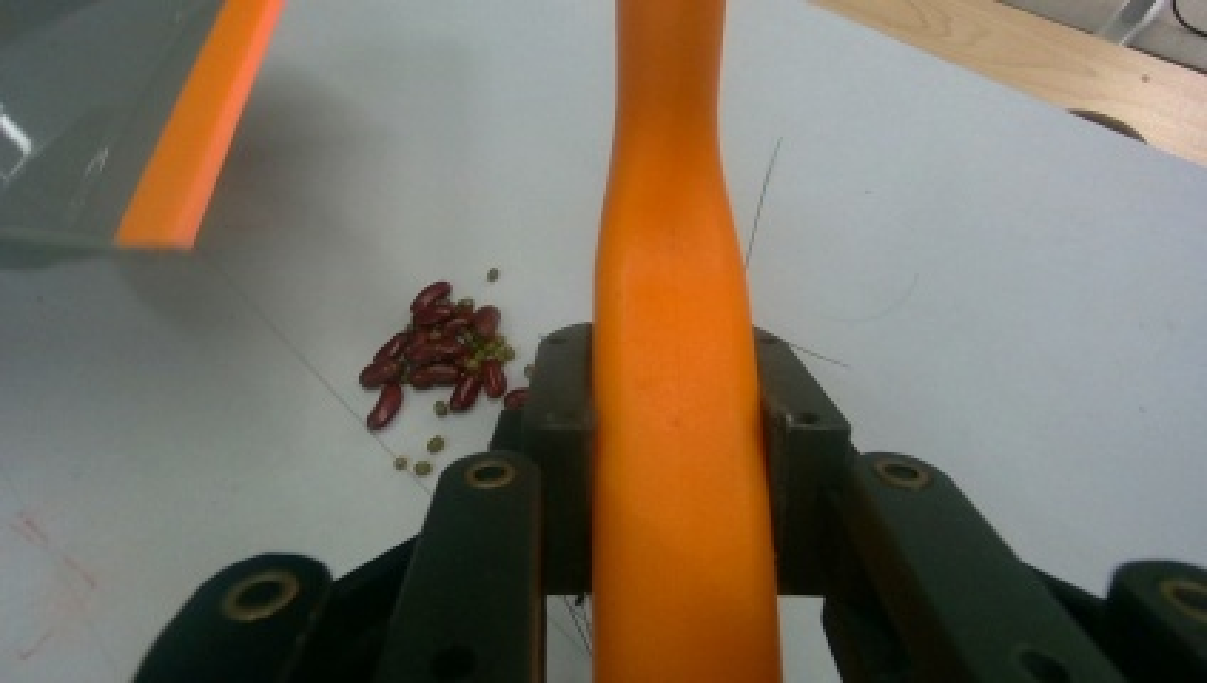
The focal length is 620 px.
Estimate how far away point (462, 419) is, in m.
0.206
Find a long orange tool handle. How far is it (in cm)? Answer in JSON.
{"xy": [684, 559], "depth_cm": 7.2}
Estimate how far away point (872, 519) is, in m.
0.065
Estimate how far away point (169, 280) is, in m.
0.241
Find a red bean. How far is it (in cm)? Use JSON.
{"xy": [388, 405], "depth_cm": 20.6}
